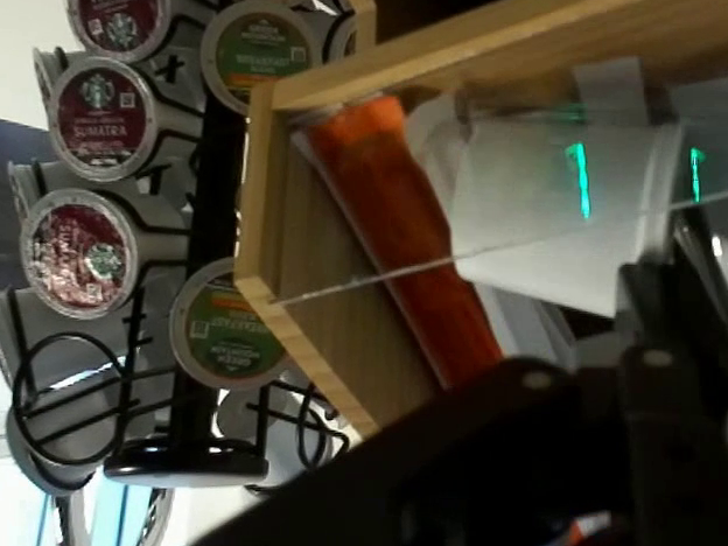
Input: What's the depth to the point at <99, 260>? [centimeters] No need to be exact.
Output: 34
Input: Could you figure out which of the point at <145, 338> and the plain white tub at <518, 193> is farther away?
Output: point at <145, 338>
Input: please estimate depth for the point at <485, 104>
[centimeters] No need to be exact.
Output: 20
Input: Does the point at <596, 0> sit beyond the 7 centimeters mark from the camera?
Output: yep
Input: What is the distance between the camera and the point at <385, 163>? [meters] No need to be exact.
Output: 0.21
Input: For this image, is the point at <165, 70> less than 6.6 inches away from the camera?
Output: nope
